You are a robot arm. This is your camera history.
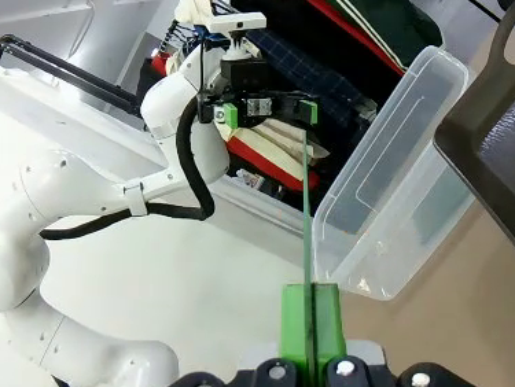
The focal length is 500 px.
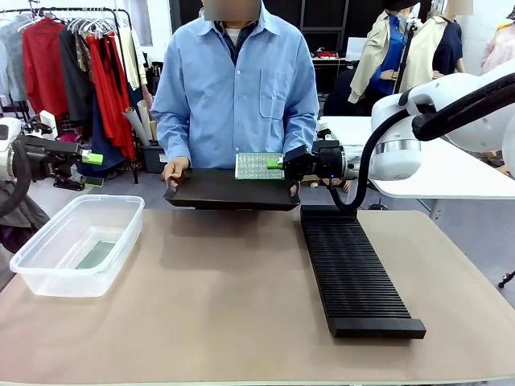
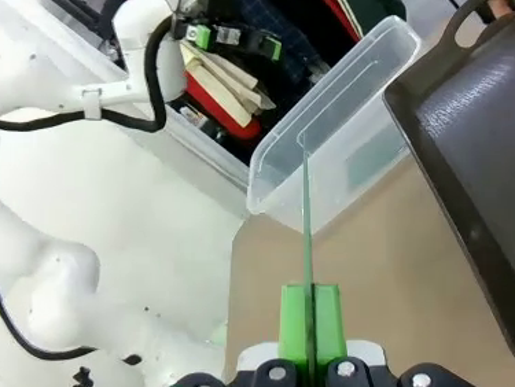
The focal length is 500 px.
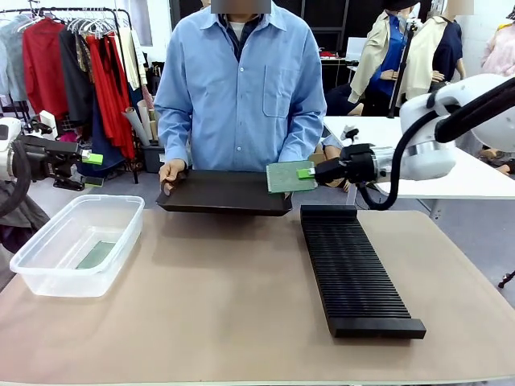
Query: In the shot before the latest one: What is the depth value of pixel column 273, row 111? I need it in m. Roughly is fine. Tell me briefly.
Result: Around 2.1 m.
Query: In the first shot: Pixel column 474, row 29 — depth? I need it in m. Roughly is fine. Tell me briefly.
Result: Around 2.8 m.
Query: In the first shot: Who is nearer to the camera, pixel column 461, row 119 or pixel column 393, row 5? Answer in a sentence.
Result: Pretty sure it's pixel column 461, row 119.
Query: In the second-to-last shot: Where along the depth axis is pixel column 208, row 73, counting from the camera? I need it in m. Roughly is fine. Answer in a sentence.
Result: It's about 1.9 m away.
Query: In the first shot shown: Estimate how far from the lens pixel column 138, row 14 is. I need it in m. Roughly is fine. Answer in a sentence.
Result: The camera is 5.3 m from pixel column 138, row 14.
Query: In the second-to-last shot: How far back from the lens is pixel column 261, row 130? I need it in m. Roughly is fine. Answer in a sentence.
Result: It's about 2.1 m away.
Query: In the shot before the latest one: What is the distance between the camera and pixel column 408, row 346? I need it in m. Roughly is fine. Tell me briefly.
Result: Estimated at 0.4 m.
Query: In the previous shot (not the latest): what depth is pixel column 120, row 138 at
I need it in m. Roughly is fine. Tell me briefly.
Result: About 1.9 m.
